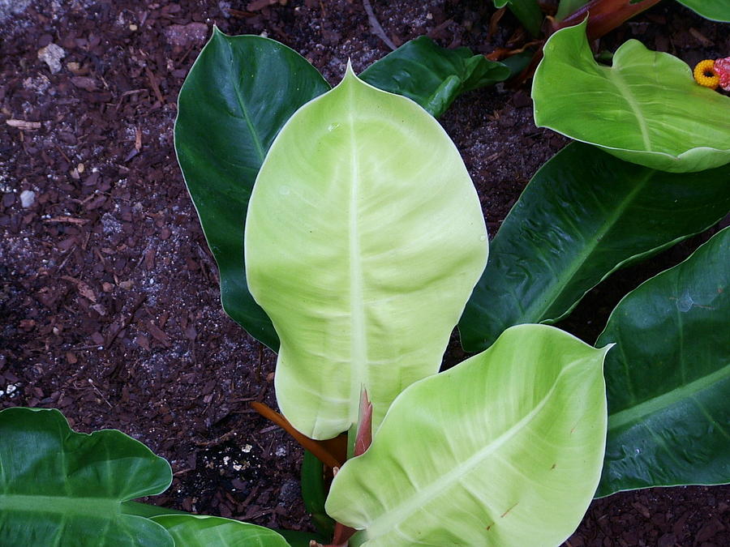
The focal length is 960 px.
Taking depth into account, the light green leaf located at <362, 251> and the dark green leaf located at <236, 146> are 144 mm apart.
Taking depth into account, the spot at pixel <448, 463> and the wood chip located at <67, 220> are 407 mm apart.
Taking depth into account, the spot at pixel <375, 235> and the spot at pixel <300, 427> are 151 mm apart.
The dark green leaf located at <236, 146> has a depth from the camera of 673 mm.
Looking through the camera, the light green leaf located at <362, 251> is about 589 mm away.
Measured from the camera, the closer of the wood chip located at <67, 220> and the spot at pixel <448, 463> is the spot at pixel <448, 463>.
